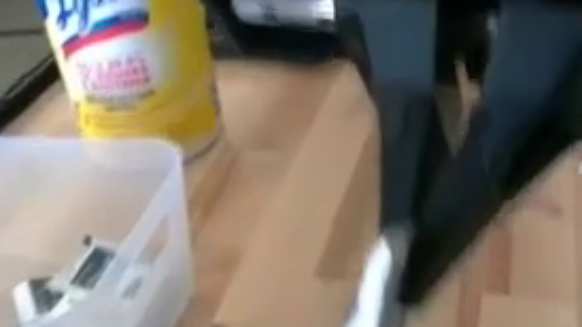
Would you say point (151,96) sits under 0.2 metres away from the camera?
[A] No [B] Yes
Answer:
[A] No
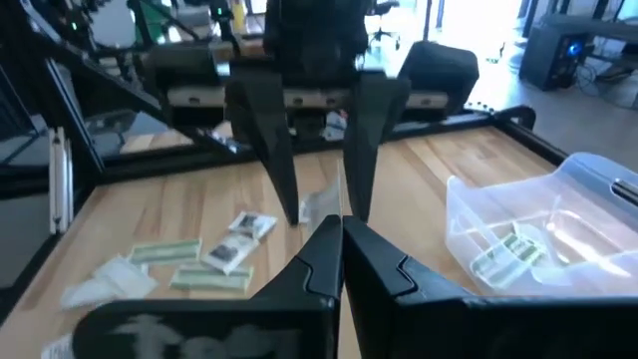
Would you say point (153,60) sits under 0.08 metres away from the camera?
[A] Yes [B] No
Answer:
[B] No
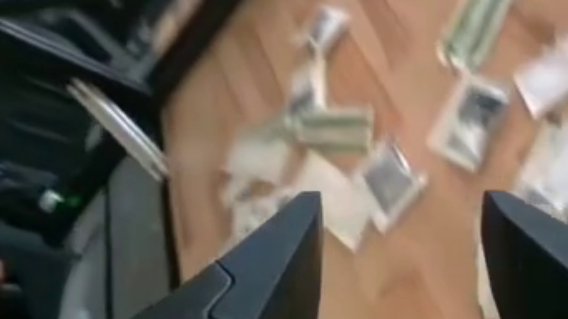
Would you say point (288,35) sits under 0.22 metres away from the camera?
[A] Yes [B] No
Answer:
[B] No
